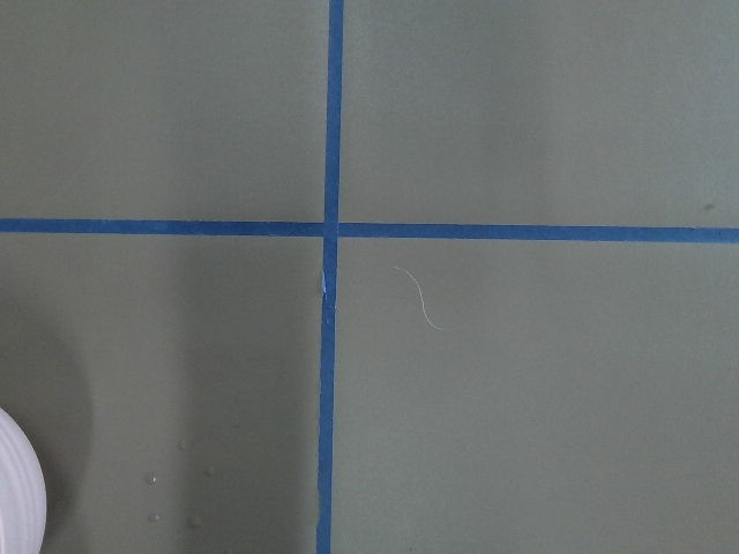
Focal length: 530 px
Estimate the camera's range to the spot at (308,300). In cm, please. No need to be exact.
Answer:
Roughly 38 cm
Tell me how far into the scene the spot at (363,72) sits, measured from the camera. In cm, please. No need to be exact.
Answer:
Roughly 38 cm
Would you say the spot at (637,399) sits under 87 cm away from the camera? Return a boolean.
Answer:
True
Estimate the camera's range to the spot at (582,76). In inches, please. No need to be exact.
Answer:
Roughly 15 in
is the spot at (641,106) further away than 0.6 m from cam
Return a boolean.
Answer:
False
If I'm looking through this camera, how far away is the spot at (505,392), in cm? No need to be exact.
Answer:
Roughly 37 cm
